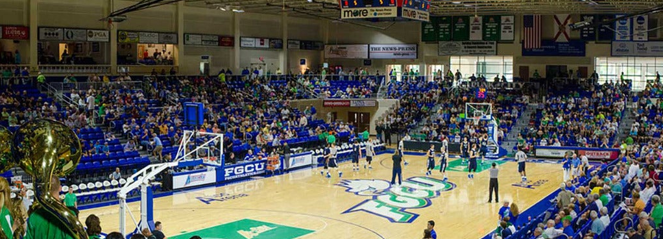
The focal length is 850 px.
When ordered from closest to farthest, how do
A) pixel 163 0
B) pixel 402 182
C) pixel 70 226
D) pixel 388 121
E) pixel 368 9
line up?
pixel 70 226
pixel 368 9
pixel 402 182
pixel 163 0
pixel 388 121

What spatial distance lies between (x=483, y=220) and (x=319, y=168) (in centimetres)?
1208

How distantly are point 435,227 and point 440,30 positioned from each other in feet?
98.9

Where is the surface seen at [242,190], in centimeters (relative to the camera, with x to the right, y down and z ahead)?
(-274, 221, 2677)

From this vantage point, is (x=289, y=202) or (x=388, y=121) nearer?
(x=289, y=202)

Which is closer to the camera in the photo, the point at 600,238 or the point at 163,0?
the point at 600,238

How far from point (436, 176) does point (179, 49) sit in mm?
18942

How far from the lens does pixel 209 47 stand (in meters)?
46.2

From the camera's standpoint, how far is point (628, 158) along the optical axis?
23.7 meters

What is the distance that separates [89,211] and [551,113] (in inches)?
1002

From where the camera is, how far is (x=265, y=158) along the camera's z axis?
30.9 meters

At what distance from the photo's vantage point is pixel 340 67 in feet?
174

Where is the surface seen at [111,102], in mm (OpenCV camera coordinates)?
(-8770, -676, 34824)

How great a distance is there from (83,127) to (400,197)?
1187cm

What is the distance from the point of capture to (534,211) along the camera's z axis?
23.0 metres

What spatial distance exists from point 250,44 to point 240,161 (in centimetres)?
1827

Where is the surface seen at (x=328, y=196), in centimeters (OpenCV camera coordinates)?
(-8, 230, 2552)

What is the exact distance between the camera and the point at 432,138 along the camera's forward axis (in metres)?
39.7

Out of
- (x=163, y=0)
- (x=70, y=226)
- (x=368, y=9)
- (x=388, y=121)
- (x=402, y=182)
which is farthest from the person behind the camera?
(x=388, y=121)

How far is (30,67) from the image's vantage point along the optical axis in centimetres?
3751

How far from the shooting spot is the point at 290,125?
1485 inches

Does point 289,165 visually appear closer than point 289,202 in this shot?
No

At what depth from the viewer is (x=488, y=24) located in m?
47.8
